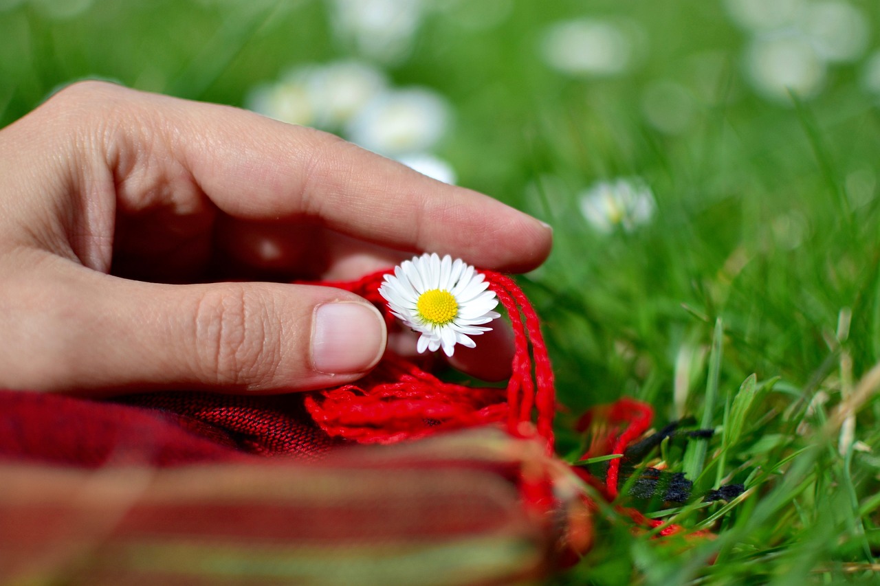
Input: Any idea how wide the white daisy flower at (440, 301) is?
Output: The white daisy flower at (440, 301): about 2.2 cm.
Input: Distance of the white daisy flower at (440, 301) from the lens?
Output: Its depth is about 16.6 cm.
Input: How far do you reckon the blade of grass at (707, 407) is from the white daisy flower at (440, 301)?
Output: roughly 5.4 cm
